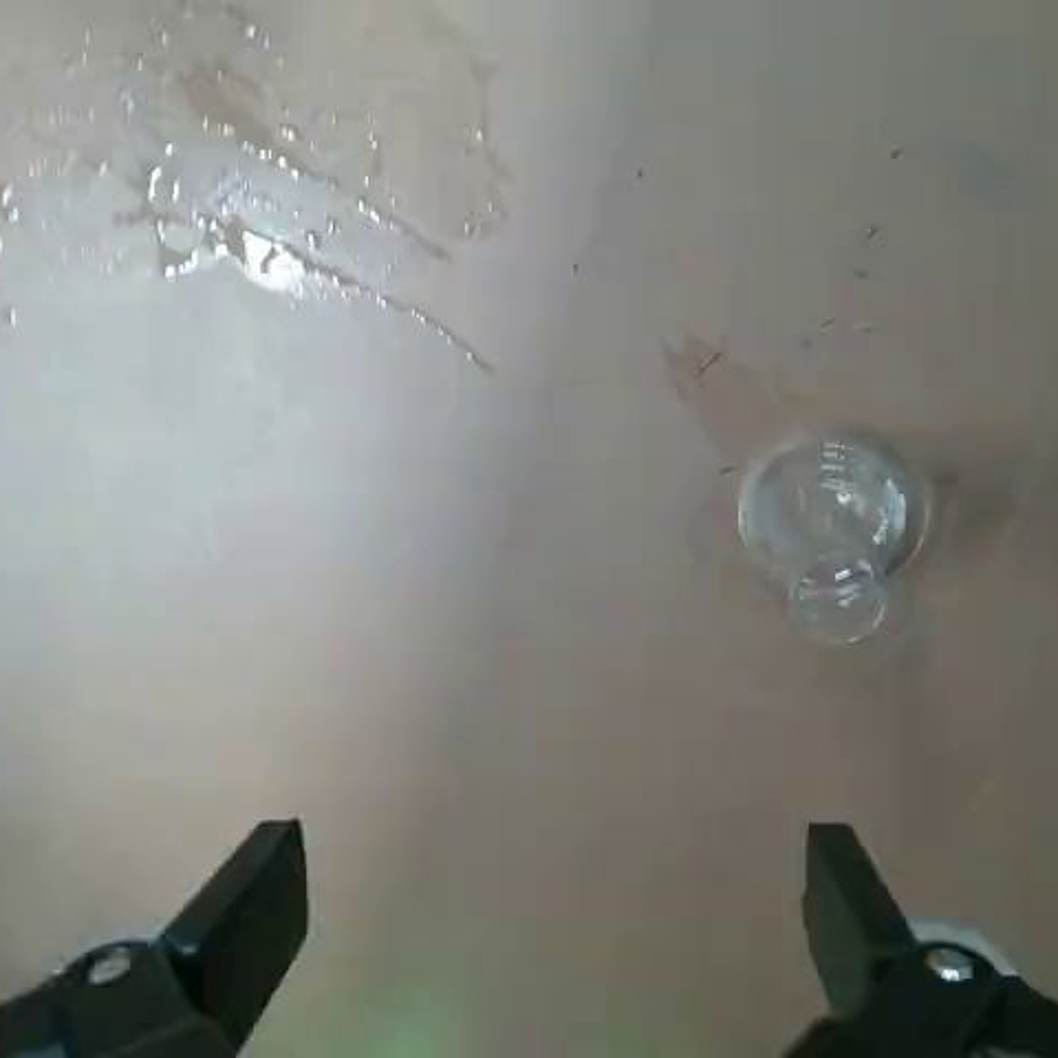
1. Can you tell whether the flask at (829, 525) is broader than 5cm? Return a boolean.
True
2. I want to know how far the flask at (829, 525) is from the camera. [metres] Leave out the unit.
0.449
